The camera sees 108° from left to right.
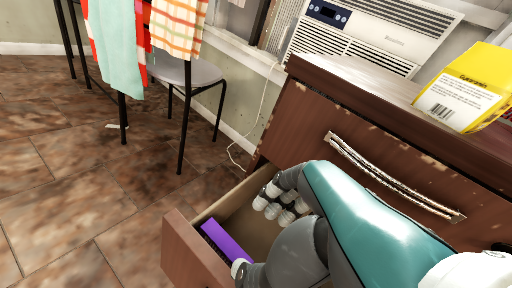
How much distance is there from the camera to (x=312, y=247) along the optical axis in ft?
0.28

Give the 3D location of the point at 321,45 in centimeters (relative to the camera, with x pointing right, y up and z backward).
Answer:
(25.7, 38.6, -73.0)

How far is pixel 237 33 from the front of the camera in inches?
41.51

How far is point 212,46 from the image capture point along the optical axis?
1.11 metres

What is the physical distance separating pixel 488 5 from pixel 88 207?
1.47 meters

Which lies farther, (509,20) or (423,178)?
(509,20)

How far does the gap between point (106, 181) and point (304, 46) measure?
992 mm

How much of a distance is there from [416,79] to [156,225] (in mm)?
1121

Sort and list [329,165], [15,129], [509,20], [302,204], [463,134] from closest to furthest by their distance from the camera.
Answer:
[329,165] → [302,204] → [463,134] → [509,20] → [15,129]

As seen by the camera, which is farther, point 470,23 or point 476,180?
point 470,23

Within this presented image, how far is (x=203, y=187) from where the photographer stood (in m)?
0.91

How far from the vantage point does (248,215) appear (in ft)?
1.39

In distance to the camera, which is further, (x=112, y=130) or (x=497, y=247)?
(x=112, y=130)

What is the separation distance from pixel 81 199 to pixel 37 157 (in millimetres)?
293

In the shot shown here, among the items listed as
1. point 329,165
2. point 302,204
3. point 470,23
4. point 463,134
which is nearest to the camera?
point 329,165

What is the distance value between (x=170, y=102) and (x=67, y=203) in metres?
0.68

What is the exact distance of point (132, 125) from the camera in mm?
1070

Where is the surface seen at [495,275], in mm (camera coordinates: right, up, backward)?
(57, -31, -44)

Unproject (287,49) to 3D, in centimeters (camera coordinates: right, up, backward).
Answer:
(13.5, 40.5, -79.8)

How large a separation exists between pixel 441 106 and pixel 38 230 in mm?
1033

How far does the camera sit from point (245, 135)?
1123 millimetres

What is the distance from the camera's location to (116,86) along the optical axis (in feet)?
2.22

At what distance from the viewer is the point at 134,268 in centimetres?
59.8
